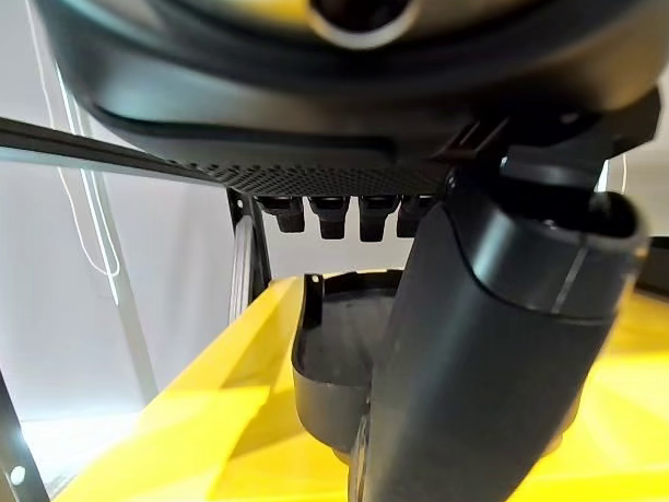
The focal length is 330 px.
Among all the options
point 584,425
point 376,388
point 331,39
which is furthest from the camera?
point 584,425

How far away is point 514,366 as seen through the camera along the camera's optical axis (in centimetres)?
4.8

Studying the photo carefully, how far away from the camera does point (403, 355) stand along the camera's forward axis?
61 mm

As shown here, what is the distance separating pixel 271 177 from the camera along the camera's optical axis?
8.0 cm

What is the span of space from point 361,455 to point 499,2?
0.333 ft

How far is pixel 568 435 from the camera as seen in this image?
13.5cm

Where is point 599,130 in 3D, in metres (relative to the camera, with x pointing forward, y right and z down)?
(0.049, 0.040, -0.018)

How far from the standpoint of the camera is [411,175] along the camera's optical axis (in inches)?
2.75

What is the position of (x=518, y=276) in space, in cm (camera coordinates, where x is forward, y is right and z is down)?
(4.4, 2.5, 0.4)

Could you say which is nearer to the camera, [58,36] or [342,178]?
[58,36]

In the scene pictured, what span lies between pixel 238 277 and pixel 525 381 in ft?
1.712

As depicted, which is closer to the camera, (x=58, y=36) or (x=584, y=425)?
(x=58, y=36)

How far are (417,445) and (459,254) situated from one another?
3.9cm

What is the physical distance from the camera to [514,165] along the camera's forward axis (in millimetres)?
51

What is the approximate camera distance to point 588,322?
44 millimetres

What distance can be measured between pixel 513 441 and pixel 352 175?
0.192 ft

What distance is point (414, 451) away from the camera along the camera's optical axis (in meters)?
0.062

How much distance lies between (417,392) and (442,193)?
0.037 metres

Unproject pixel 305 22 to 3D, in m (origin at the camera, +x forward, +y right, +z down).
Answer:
(0.040, -0.003, -0.026)

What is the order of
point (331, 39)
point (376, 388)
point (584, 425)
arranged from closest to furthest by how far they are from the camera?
point (331, 39)
point (376, 388)
point (584, 425)

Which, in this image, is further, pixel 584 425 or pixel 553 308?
pixel 584 425

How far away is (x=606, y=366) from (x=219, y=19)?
0.243m

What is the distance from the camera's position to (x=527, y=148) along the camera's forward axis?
51 millimetres
